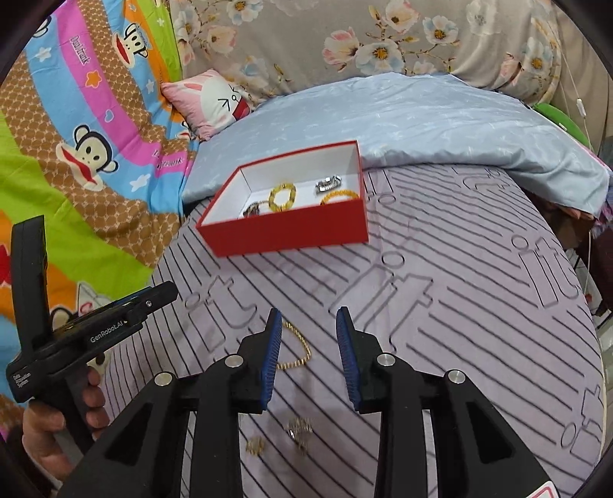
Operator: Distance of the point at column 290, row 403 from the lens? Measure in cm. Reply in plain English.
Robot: The point at column 290, row 403 appears at a camera distance of 18.5 cm.
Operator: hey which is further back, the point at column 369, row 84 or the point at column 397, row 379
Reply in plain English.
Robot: Of the pair the point at column 369, row 84 and the point at column 397, row 379, the one farther out is the point at column 369, row 84.
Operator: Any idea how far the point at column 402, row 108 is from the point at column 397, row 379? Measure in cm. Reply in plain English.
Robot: The straight-line distance between the point at column 402, row 108 and the point at column 397, row 379 is 70.3 cm.
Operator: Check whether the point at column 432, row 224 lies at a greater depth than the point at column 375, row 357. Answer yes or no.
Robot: Yes
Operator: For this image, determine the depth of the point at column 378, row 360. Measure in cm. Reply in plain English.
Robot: The picture puts the point at column 378, row 360 at a depth of 7.5 cm.
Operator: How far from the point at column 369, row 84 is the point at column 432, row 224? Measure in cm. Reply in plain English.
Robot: The direct distance between the point at column 432, row 224 and the point at column 369, row 84 works out to 88.2 cm.
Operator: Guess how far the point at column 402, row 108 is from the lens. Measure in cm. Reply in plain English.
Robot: By my estimate, the point at column 402, row 108 is 53.7 cm from the camera.
